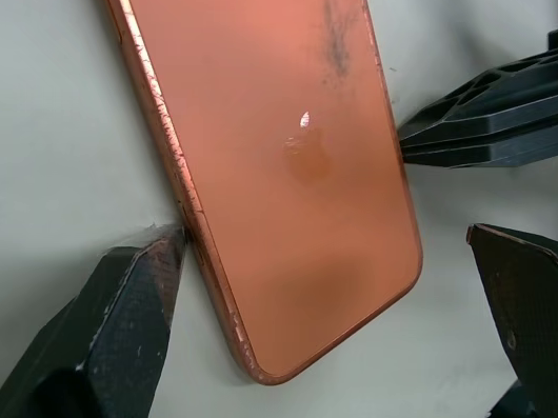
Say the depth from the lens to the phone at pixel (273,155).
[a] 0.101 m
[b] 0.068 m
a

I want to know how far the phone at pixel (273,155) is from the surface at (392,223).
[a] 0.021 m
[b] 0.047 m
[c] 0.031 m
b

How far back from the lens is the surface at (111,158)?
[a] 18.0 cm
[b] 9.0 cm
b

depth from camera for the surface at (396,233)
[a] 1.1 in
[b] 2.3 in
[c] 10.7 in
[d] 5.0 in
d

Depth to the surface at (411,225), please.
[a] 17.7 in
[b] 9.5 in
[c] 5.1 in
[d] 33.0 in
c

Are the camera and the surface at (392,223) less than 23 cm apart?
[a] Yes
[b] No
a

